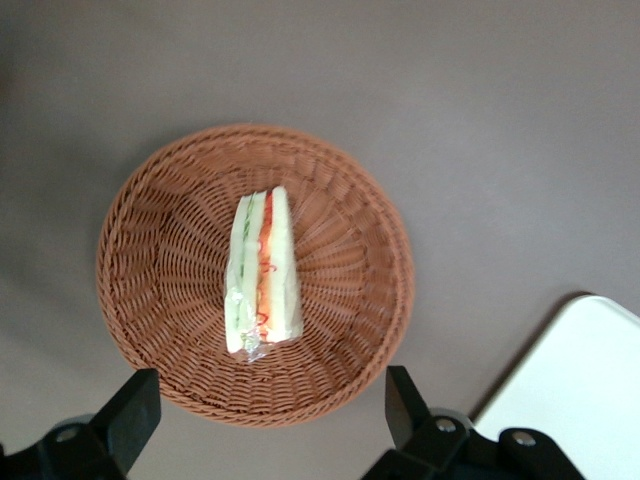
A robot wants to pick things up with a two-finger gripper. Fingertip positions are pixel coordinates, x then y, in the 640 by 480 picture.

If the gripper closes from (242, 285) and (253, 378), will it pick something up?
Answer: No

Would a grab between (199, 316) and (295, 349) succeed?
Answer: Yes

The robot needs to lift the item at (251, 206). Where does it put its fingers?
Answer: [[209, 312], [310, 307]]

